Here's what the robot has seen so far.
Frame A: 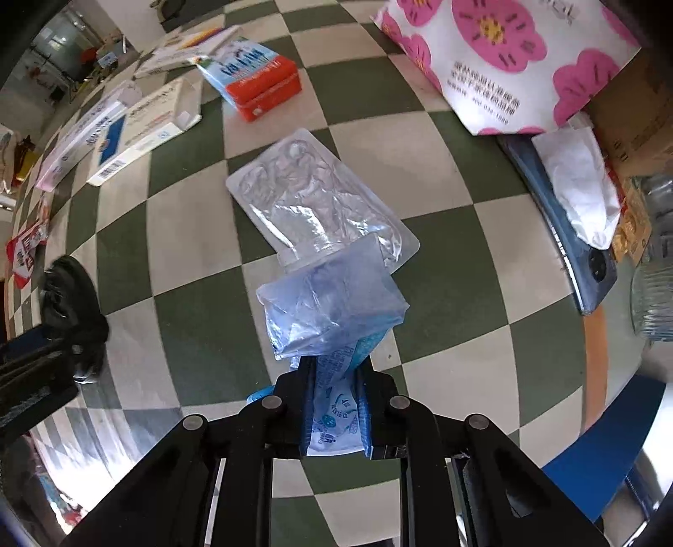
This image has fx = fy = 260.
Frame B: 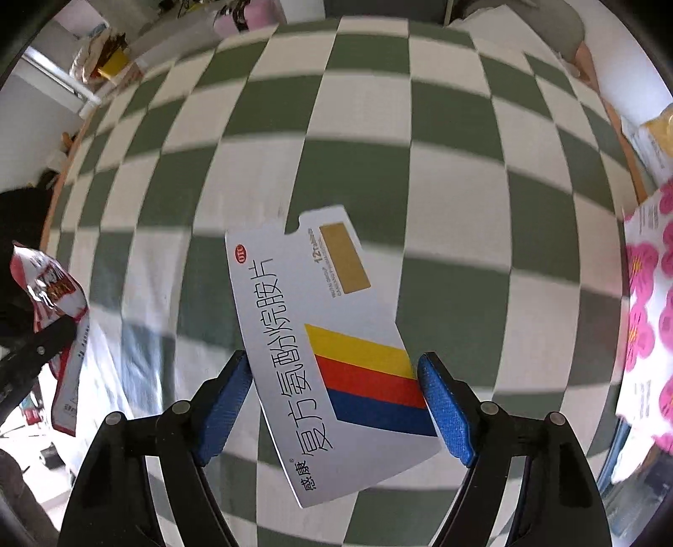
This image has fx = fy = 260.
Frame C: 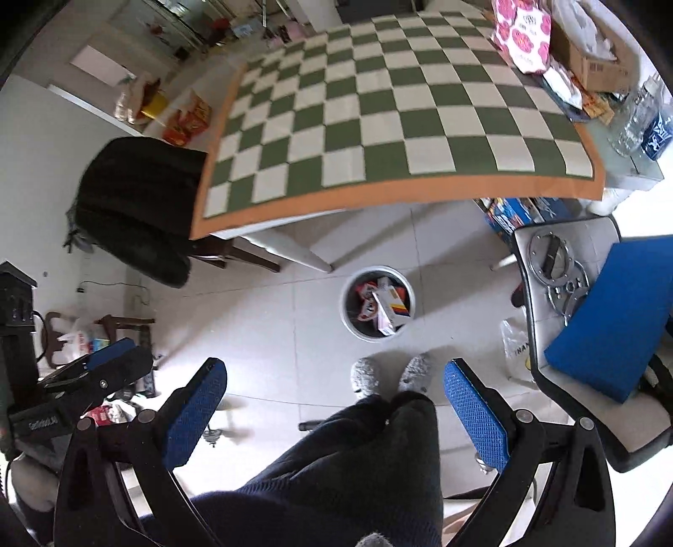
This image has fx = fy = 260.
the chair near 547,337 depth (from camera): 494 mm
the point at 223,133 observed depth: 567 mm
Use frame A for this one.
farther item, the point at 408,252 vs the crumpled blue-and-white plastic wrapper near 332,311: the point at 408,252
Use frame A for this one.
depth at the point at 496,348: 129 mm
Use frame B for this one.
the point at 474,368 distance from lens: 142 mm
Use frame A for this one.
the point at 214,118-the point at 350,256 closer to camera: the point at 350,256
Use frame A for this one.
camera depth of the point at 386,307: 93 mm
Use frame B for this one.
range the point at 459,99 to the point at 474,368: 215 mm
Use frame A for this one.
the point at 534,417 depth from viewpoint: 122 mm
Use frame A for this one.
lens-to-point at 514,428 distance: 123 mm
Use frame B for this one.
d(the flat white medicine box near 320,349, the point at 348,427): 37 mm
